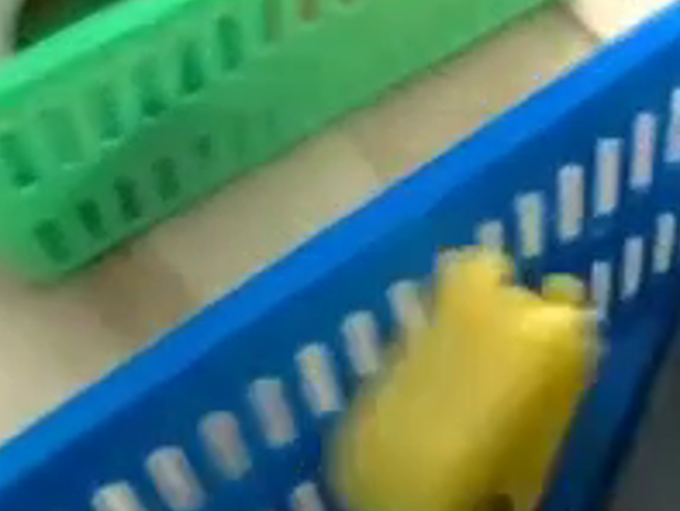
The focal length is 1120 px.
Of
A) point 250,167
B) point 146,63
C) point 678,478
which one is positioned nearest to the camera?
point 678,478

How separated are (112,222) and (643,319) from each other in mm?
88

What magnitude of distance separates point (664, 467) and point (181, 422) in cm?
5.2

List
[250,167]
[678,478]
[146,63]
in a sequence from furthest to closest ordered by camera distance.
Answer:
[250,167] > [146,63] > [678,478]

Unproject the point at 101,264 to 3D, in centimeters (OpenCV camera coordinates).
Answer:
(-4.0, 0.2, 19.6)

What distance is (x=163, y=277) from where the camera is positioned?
0.638 ft

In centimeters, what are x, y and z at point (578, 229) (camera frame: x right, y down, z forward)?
(3.3, -0.3, 15.5)

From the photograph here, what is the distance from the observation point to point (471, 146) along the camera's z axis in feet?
0.44

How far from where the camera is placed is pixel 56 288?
194 millimetres

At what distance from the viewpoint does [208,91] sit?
175 millimetres

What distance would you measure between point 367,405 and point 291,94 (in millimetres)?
66

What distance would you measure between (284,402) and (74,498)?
0.03 meters

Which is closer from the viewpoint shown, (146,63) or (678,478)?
(678,478)

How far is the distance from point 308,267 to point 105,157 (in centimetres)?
5.7

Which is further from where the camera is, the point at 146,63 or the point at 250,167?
the point at 250,167

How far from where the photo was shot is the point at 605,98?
0.464 feet

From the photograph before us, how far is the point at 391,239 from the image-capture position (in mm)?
130

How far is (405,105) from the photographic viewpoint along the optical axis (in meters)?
0.21

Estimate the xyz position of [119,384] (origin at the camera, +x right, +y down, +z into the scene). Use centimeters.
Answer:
(-2.3, 1.4, 11.9)

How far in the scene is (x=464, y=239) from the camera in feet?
0.46

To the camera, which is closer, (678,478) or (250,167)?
(678,478)

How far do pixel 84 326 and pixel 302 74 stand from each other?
0.179 feet

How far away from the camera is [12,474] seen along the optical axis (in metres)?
0.11
